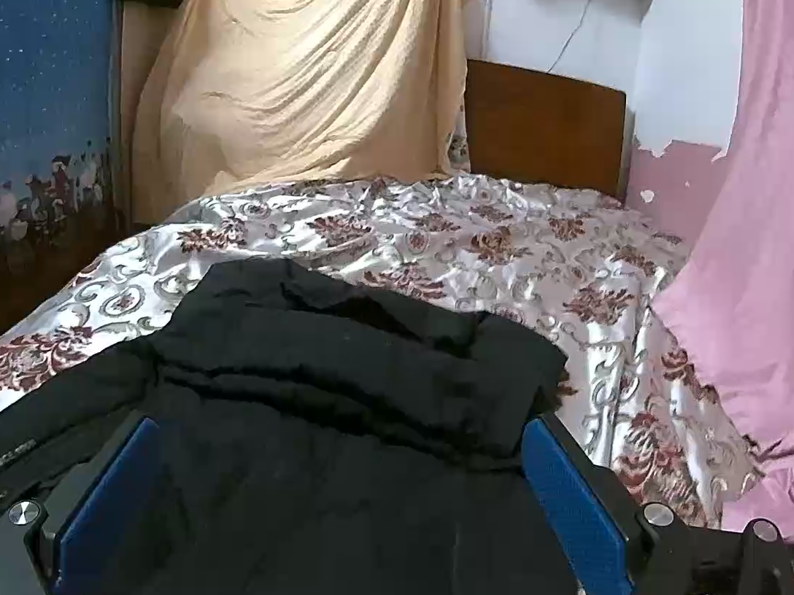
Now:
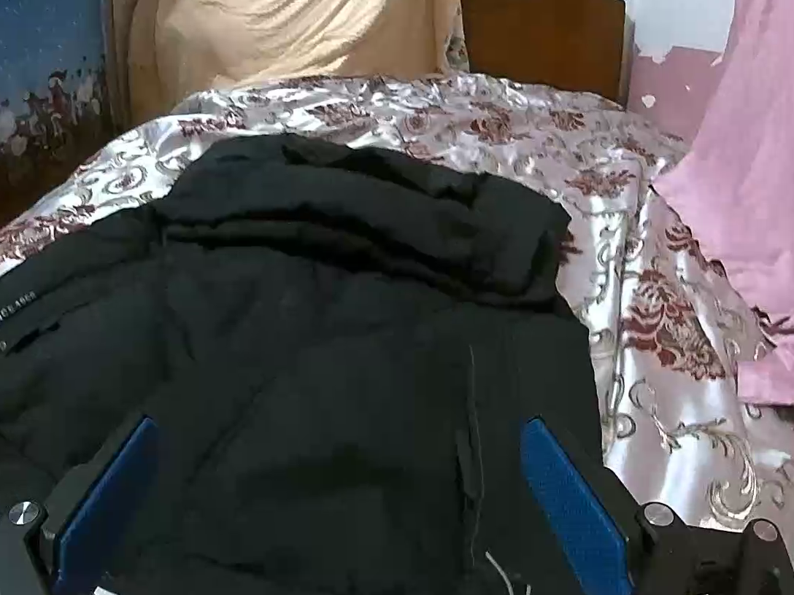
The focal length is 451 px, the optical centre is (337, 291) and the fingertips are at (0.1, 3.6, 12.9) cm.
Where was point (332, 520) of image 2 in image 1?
out of view
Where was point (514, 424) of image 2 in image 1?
out of view
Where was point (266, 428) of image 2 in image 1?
out of view
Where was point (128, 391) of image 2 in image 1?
[128, 574]
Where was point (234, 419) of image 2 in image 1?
out of view
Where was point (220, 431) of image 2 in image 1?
out of view
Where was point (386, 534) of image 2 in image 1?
out of view
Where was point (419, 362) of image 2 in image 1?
[406, 545]
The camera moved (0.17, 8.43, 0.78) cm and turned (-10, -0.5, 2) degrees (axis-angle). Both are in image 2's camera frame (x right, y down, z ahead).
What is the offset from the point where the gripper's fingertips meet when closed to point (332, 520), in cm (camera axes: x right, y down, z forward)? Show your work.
In image 1: out of view, so can't triangulate
Estimated depth ≈ 19.6 cm
Right of the camera ≈ -0.2 cm
Down from the camera ≈ 11.0 cm
Offset = (right, down, depth) − fingertips = (-0.2, 11.0, 19.6) − (0.1, 3.6, 12.9) = (-0.3, 7.4, 6.7) cm
Between the fingers? no
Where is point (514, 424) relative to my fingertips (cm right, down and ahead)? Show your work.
In image 1: out of view, so can't triangulate
Estimated depth ≈ 26.8 cm
Right of the camera ≈ 11.5 cm
Down from the camera ≈ 8.6 cm
Offset = (right, down, depth) − fingertips = (11.5, 8.6, 26.8) − (0.1, 3.6, 12.9) = (11.4, 5.0, 13.9) cm
Between the fingers? no
